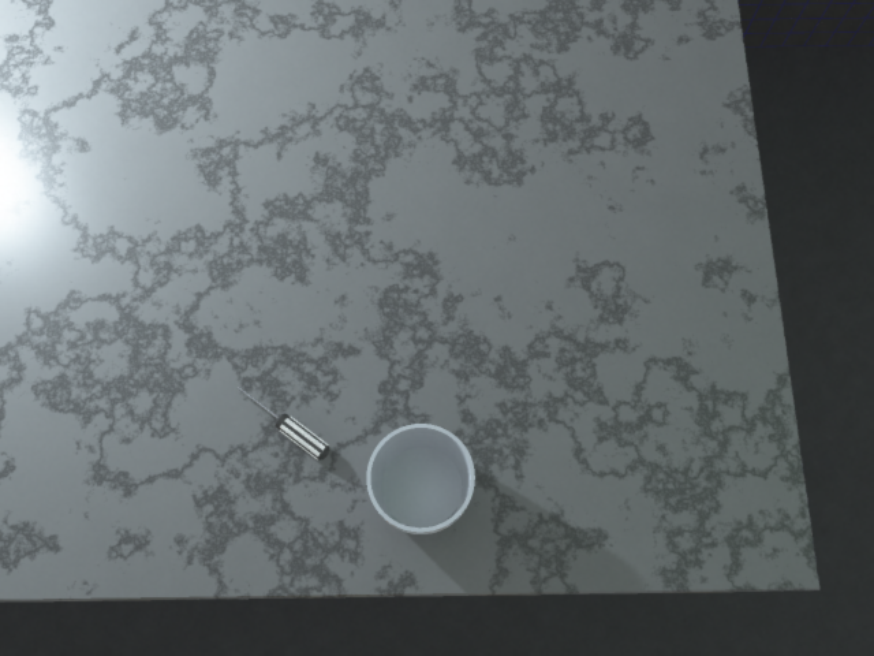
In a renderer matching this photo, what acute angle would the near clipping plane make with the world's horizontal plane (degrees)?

19 deg

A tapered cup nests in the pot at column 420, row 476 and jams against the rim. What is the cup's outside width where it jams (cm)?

11.2 centimeters

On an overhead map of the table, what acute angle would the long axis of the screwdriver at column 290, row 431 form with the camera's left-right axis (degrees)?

37 deg

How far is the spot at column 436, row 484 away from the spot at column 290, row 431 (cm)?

18.6 centimeters

